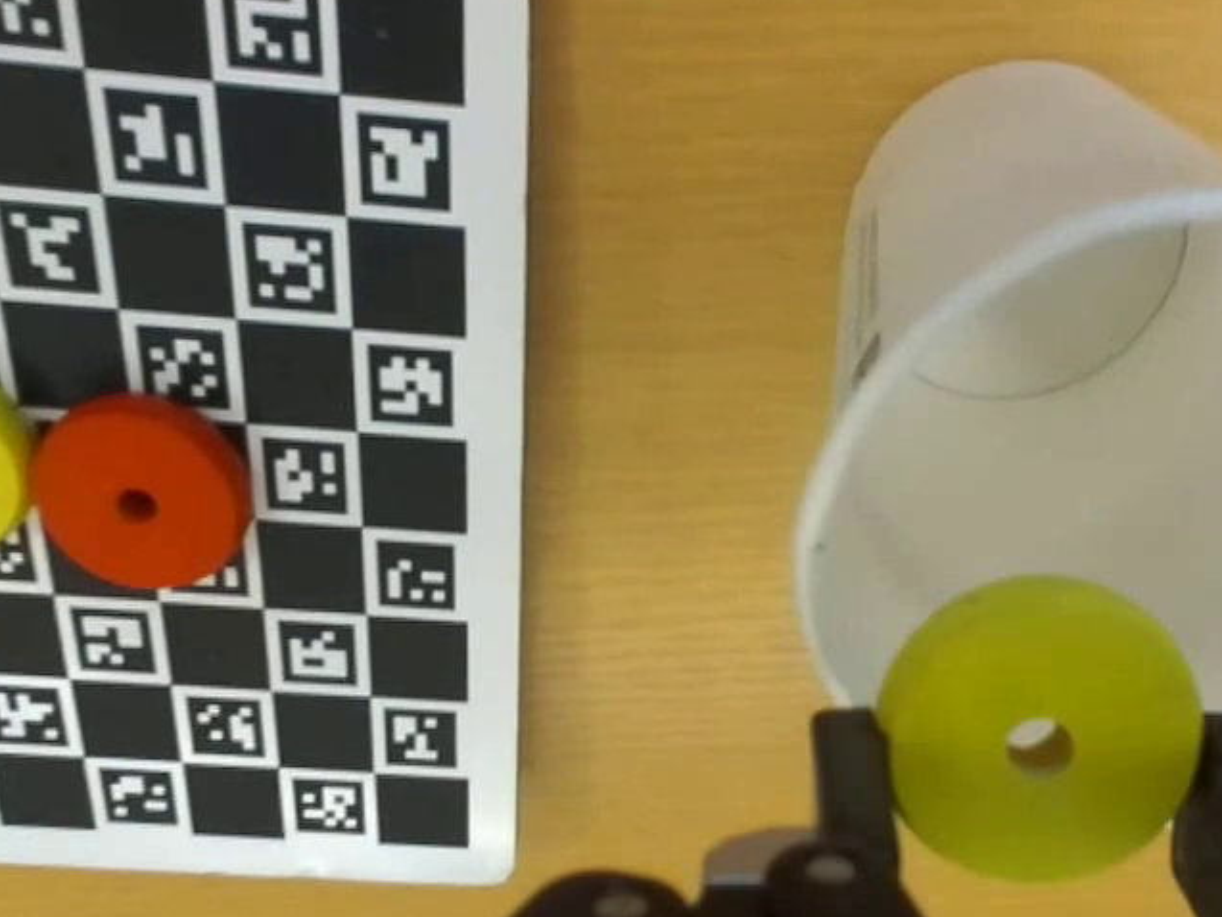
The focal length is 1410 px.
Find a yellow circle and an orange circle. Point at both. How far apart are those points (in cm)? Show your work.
Yellow circle: pixel (1034, 695), depth ≈ 15.5 cm
Orange circle: pixel (139, 474), depth ≈ 25.2 cm
Offset across the image ≈ 14.7 cm
Depth offset = 25.2 - 15.5 = 9.7 cm
Total distance = √(offset across the image² + depth offset²) = √(14.7² + 9.7²) = 17.6 cm
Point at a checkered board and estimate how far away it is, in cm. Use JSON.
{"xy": [79, 158], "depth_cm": 23.2}
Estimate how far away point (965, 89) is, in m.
0.231
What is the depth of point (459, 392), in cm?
25.7
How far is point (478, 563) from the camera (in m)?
0.276
